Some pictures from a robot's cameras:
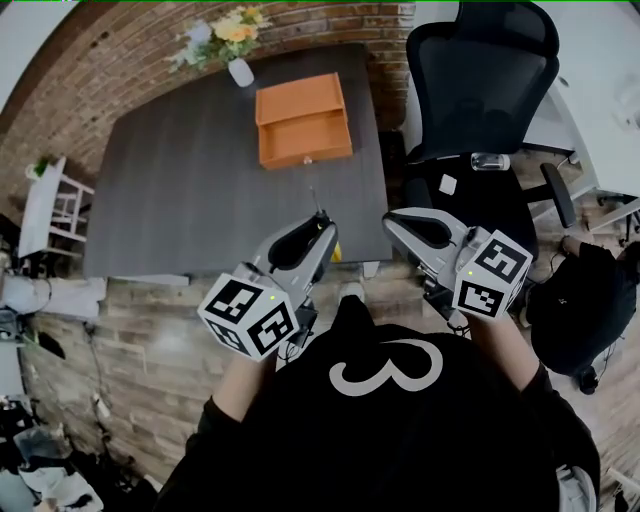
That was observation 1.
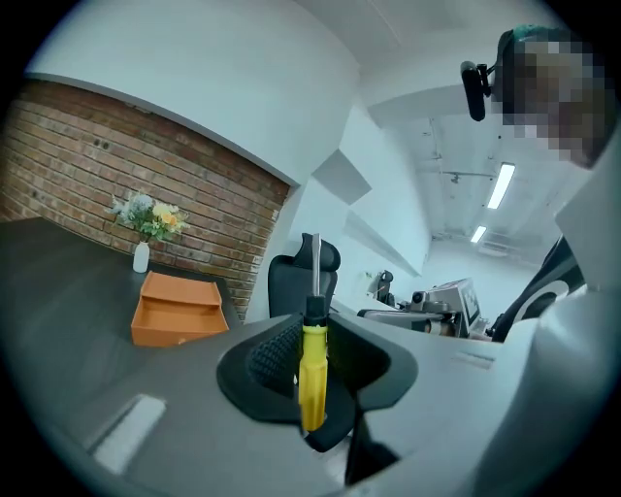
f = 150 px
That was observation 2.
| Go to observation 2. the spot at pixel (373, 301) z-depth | 5 ft |
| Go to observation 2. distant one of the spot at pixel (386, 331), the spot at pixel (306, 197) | the spot at pixel (306, 197) |
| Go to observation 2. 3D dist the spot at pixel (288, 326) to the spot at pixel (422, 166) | 10 ft |
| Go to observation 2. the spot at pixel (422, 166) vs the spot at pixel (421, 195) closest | the spot at pixel (422, 166) |
